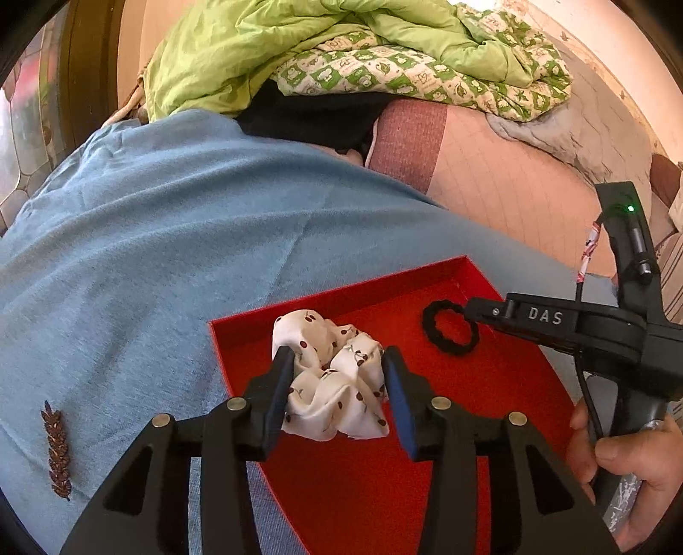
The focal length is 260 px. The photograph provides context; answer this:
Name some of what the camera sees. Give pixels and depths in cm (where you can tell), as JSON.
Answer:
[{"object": "green quilt", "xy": [341, 38]}, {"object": "shallow red tray", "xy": [341, 294], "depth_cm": 17.9}, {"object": "blue cloth", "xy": [170, 255], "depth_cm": 18.8}, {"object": "brown leaf-shaped hair clip", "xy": [56, 452]}]

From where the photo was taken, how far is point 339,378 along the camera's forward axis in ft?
0.337

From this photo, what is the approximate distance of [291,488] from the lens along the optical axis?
0.113 m

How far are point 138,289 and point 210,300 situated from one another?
64 mm

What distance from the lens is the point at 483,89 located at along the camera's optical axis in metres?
0.299

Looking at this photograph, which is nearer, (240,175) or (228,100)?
(240,175)

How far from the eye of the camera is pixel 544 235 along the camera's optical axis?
412mm

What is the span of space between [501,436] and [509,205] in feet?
1.527

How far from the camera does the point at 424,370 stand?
0.610 ft

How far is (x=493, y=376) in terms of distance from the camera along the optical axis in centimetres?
19.4

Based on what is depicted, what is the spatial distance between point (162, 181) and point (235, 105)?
219mm

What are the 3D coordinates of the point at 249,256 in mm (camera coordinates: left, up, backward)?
(79, 26, -219)

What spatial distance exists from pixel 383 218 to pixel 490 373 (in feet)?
0.694

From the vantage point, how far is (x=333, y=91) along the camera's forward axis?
1.122 feet

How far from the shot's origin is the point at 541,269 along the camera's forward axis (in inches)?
14.03

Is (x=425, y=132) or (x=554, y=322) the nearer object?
(x=554, y=322)

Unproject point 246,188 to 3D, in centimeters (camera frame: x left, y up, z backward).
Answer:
(10.5, 11.1, -27.0)
